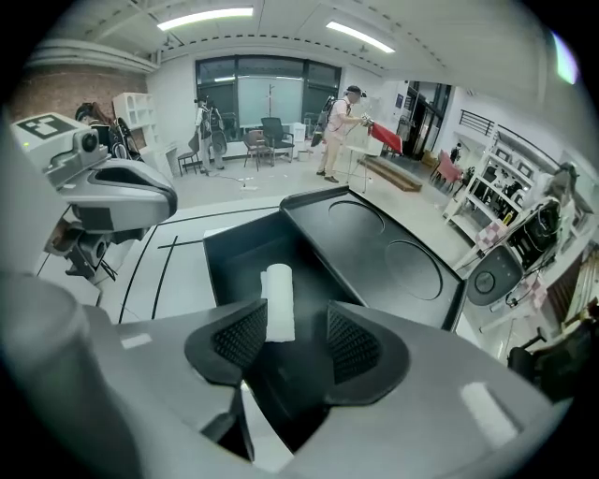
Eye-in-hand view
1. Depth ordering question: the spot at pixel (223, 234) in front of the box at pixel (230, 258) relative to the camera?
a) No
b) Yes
b)
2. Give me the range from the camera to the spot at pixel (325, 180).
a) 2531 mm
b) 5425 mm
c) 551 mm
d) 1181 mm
a)
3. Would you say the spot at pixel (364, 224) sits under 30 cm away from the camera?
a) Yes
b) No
a)
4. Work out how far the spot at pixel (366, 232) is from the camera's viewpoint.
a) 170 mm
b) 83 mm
a)
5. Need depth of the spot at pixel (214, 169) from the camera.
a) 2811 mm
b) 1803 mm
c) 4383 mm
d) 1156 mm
a)
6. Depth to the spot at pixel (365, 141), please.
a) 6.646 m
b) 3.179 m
b)
